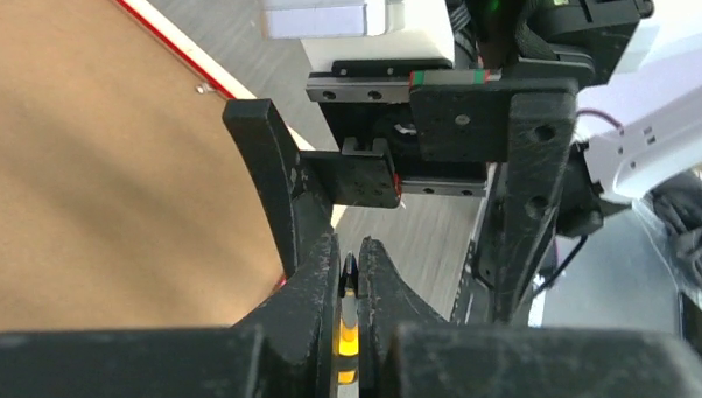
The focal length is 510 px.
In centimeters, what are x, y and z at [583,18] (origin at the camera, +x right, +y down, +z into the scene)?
(11.4, -8.9, 24.3)

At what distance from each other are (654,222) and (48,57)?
93.5 cm

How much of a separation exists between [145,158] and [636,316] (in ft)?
2.28

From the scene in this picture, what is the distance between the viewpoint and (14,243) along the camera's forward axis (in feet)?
1.01

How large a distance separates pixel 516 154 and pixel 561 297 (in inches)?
20.26

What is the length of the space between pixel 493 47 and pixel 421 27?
0.09m

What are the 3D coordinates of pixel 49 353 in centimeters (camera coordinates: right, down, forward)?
(-2.0, 1.0, 3.4)

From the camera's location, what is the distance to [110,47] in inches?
15.40

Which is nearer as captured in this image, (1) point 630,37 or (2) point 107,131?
(1) point 630,37

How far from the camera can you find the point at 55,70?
0.36m

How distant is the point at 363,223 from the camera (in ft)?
1.61

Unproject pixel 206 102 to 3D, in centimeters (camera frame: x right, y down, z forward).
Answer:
(-12.2, -8.2, 42.6)

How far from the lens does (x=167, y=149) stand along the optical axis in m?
0.39

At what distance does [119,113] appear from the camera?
37.7 cm

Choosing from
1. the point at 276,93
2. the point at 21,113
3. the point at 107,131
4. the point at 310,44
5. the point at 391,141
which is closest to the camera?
the point at 310,44

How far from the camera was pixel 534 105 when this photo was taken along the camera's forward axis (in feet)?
0.58

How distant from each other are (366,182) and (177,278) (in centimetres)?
17.6

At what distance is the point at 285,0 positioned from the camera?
15.2 centimetres

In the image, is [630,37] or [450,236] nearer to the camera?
[630,37]

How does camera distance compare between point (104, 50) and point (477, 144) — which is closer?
point (477, 144)

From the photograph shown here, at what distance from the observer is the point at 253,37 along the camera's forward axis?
1.619ft

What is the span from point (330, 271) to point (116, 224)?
283 mm

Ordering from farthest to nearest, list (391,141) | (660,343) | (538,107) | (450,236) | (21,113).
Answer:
(450,236), (21,113), (391,141), (538,107), (660,343)
